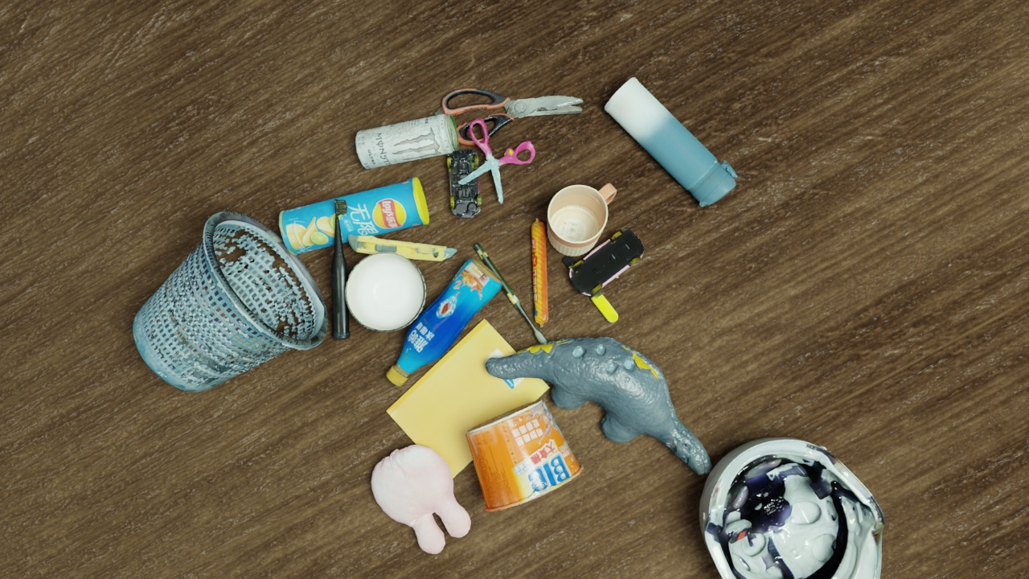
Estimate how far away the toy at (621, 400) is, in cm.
106.1
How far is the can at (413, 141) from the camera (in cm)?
110.2
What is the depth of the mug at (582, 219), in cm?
106.4
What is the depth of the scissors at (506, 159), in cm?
110.4
